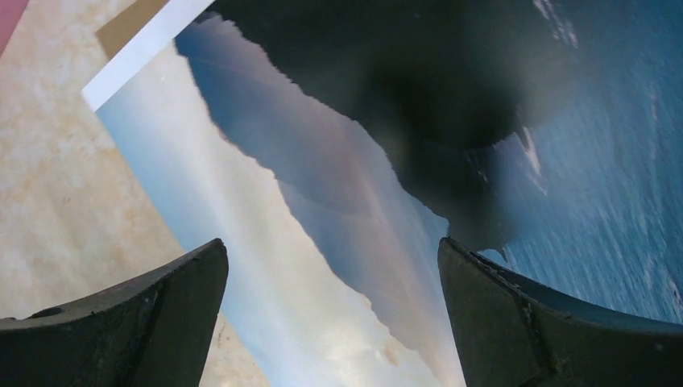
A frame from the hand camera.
farther target (the point at (114, 364), the point at (443, 93)) - the point at (443, 93)
farther target (the point at (384, 280), the point at (624, 67)) - the point at (384, 280)
farther target (the point at (402, 193), the point at (528, 26)) - the point at (402, 193)
